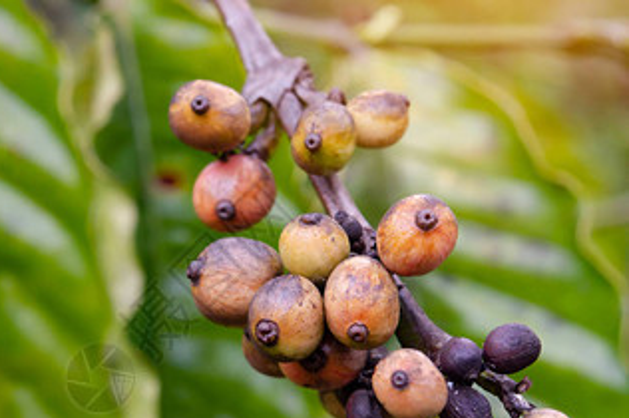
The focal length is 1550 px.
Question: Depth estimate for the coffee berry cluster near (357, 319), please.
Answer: 21.3 centimeters.

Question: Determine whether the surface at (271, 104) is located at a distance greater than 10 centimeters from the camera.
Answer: Yes.

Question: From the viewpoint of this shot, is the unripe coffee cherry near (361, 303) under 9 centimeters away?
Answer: No.

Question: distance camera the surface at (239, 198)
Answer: 23.8 centimeters.

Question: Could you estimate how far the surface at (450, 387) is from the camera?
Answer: 21.7 centimeters.

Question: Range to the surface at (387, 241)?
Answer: 22.3 centimeters.

